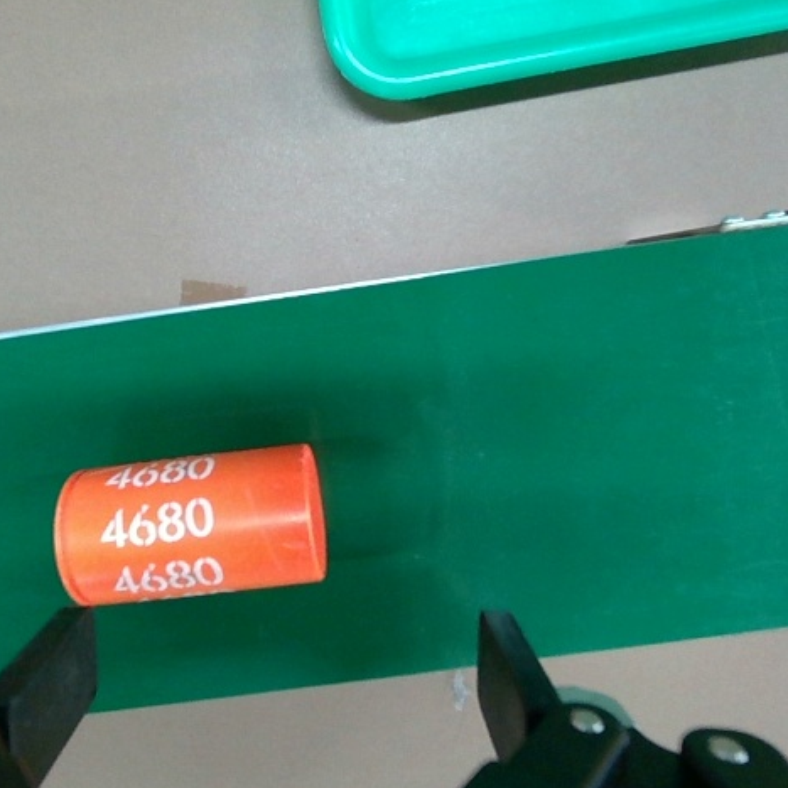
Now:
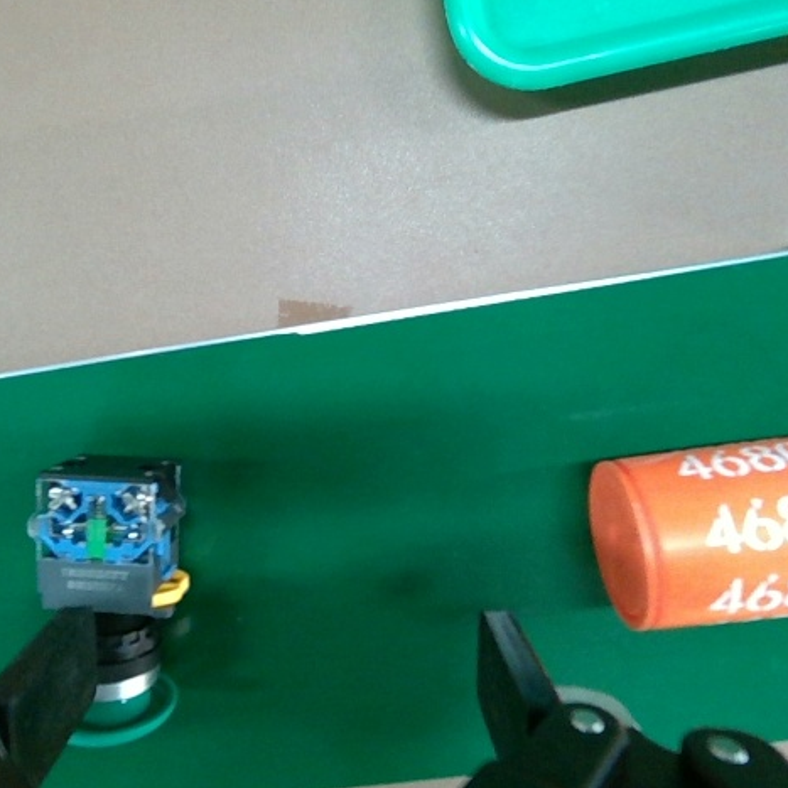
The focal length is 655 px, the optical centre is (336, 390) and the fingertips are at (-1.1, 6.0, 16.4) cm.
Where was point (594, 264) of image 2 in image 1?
[460, 253]
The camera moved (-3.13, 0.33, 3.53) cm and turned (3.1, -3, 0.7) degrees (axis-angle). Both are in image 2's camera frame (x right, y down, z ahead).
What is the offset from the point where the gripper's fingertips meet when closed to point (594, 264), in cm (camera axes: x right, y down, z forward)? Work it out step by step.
Match in image 1: (460, 253)
Lens distortion: small
Corrected for the turn = (460, 253) rotated by (-3.1, 3, -0.7) degrees = (493, 287)
Parallax in x = 493 - 594 = -101 px
Pixels from centre = 493 - 336 = 157 px
Depth = (focal length × move right - pixels from centre × move ahead) / parallax = (655 × (-3.13) - 157 × 3.53) / (-101) = (-2050.15 - 554.21) / (-101) = -2604.36 / (-101) = 25.8 cm
Right of the camera = (x - centre x) × depth / focal length = (594 - 336) × 25.8 / 655 = 10.2 cm
Down from the camera = (y - centre y) × depth / focal length = (264 - 390) × 25.8 / 655 = -5.0 cm
From the fingertips = (right, down, depth) - fingertips = (10.2, -5.0, 25.8) - (-1.1, 6.0, 16.4) = (11.3, -11.0, 9.4) cm
Would closing now pinch that exact spot? no
